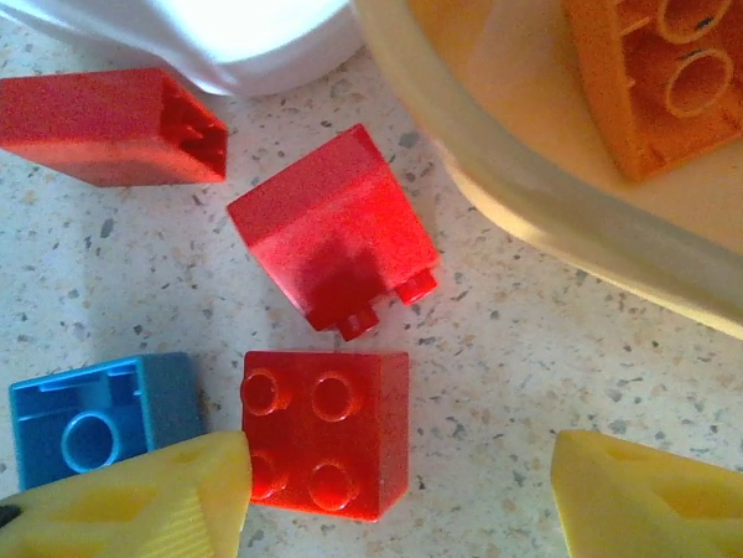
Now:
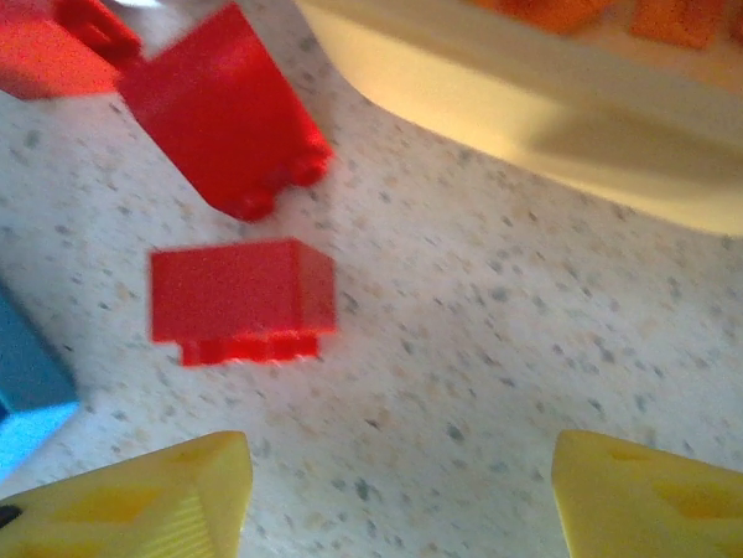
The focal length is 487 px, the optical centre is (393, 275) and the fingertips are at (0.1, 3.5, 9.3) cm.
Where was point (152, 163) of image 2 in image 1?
[239, 262]
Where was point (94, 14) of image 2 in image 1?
[189, 113]
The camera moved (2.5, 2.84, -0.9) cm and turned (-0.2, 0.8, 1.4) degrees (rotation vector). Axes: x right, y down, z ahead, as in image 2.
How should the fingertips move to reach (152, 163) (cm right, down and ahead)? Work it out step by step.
Same point in image 1: (239, 262)
Lens distortion: small
Corrected for the turn = (239, 262) rotated by (0.2, -0.8, -1.4) degrees = (231, 264)
Disparity in y = 264 - 163 = 101 px
Pixels from centre = 264 - 275 = -11 px
Depth = (focal length * move down - pixels from centre * move ahead) / disparity = (487 * 2.84 - (-11) * (-0.9)) / 101 = (1383.08 - 9.9) / 101 = 1373.18 / 101 = 13.6 cm
Right of the camera = (x - centre x) * depth / focal length = (152 - 393) * 13.6 / 487 = -6.7 cm
Down from the camera = (y - centre y) * depth / focal length = (163 - 275) * 13.6 / 487 = -3.1 cm
From the fingertips = (right, down, depth) - fingertips = (-6.7, -3.1, 13.6) - (0.1, 3.5, 9.3) = (-6.8, -6.6, 4.3) cm
Between the fingers? no
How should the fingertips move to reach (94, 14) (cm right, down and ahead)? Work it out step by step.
Same point in image 1: (189, 113)
Lens distortion: small
Corrected for the turn = (189, 113) rotated by (0.2, -0.8, -1.4) degrees = (177, 115)
Disparity in y = 115 - 14 = 101 px
Pixels from centre = 115 - 275 = -160 px
Depth = (focal length * move down - pixels from centre * move ahead) / disparity = (487 * 2.84 - (-160) * (-0.9)) / 101 = (1383.08 - 144) / 101 = 1239.08 / 101 = 12.3 cm
Right of the camera ≈ -7.7 cm
Down from the camera ≈ -6.7 cm
From the fingertips = (right, down, depth) - fingertips = (-7.7, -6.7, 12.3) - (0.1, 3.5, 9.3) = (-7.8, -10.2, 3.0) cm
Between the fingers? no
